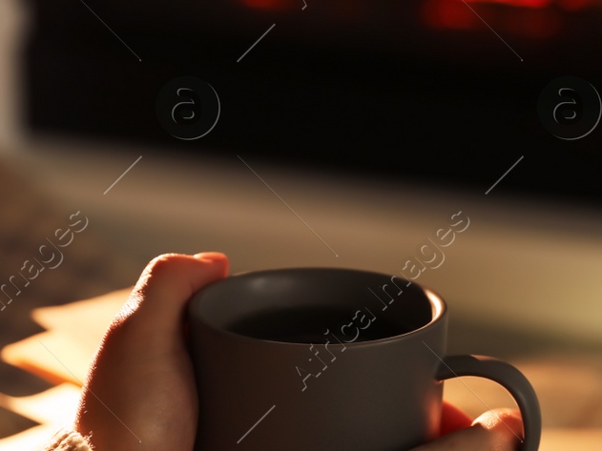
From where the picture was taken, the mug rim is about 629 mm away.
Judging by eye, the spot at (132,381) is 612 mm from the camera.
As the crow flies, the spot at (363,306) to the mug rim at (318,270) is 19 mm.
The spot at (155,425) lies at roughly 614 mm from the camera.
The estimated distance from the spot at (132,381) to the spot at (155,425) is 16 mm.
